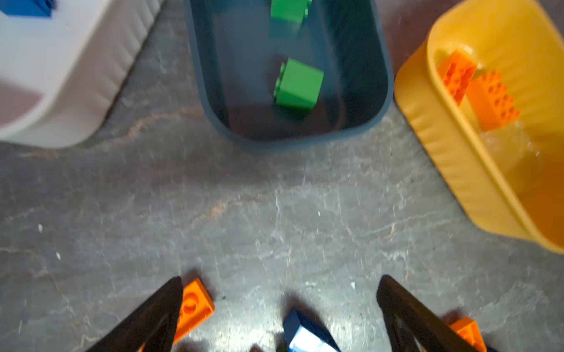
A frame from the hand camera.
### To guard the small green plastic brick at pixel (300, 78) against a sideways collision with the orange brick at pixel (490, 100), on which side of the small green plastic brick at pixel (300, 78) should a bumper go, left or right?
Right

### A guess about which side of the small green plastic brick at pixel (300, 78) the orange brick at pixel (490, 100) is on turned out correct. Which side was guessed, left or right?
Right

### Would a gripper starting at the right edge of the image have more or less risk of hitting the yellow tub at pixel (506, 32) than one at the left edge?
More

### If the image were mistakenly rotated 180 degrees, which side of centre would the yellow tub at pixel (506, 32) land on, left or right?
Left

